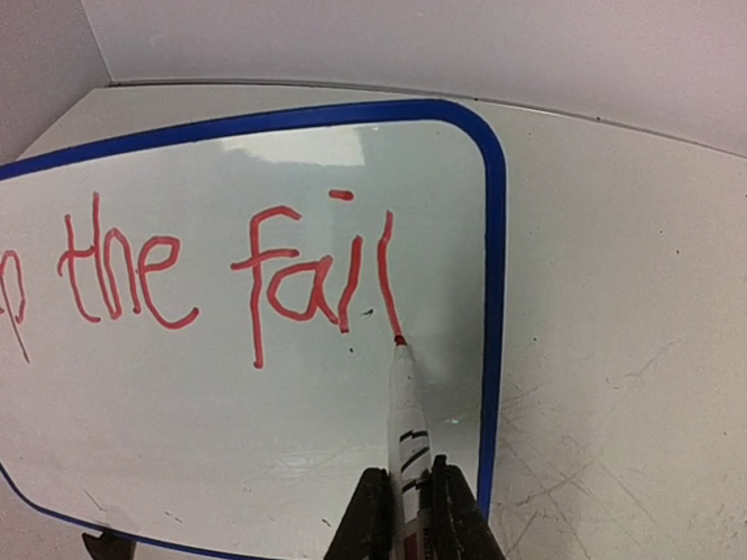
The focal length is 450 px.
Moving forward 120 millimetres along where it's aimed, does the hand stay short of the letters located at (253, 298)?

nope

Is the closest approach of the TCP's axis to the letters located at (253, 298) within 30 millimetres?

nope

